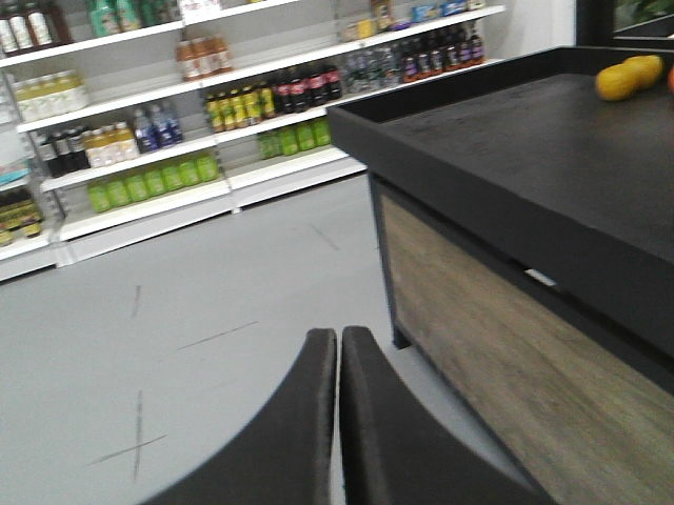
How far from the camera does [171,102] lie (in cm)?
301.4

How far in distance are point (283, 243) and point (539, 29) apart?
195.8 centimetres

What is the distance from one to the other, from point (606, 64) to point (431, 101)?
1.465 ft

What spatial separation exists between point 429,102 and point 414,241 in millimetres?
414

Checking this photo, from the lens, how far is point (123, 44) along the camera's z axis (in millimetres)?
2843

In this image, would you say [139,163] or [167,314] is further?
[139,163]

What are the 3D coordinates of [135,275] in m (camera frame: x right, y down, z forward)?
(-0.938, 0.181, 2.458)

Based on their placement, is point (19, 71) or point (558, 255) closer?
point (558, 255)

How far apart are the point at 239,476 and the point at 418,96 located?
54.78 inches

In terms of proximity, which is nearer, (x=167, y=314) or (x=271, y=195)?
(x=167, y=314)

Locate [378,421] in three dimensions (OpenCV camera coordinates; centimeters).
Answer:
(0.7, 2.8, 7.9)

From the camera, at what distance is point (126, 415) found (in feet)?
5.146

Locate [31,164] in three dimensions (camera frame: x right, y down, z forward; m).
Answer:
(-1.634, -0.390, 2.826)

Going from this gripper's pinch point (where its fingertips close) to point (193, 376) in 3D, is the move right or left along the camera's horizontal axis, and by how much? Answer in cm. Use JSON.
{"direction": "left", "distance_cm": 45.3}

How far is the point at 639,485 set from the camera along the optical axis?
686mm

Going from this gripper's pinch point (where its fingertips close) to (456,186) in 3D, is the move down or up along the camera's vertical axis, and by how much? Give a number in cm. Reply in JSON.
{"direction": "up", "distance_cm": 10.6}

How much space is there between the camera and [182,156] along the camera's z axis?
3001 mm

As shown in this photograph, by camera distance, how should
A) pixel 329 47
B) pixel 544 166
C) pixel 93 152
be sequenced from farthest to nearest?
pixel 329 47, pixel 93 152, pixel 544 166

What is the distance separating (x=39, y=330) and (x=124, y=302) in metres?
0.341

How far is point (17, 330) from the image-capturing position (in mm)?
2194

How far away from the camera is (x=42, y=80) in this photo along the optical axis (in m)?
2.517

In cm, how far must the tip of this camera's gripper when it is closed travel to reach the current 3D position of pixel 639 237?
47.5

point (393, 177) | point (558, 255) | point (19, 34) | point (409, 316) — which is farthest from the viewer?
point (19, 34)

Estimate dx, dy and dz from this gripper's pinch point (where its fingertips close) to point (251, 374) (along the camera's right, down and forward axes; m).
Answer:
(-0.260, 0.397, 1.499)

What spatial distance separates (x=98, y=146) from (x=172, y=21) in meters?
0.765

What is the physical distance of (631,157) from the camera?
84.9cm

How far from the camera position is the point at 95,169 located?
270.5 cm
